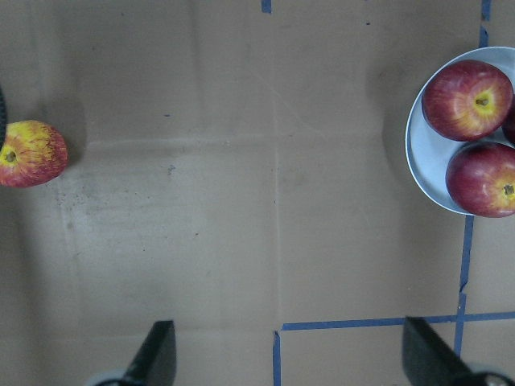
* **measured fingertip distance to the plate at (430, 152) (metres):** 0.333
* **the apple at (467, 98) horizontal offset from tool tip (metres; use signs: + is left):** -0.181
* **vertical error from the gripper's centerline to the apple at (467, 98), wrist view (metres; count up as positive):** +0.127
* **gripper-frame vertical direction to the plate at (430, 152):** up
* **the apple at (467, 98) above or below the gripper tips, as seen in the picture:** above
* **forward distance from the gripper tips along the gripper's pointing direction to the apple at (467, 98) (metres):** 0.202
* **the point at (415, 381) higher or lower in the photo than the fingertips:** lower
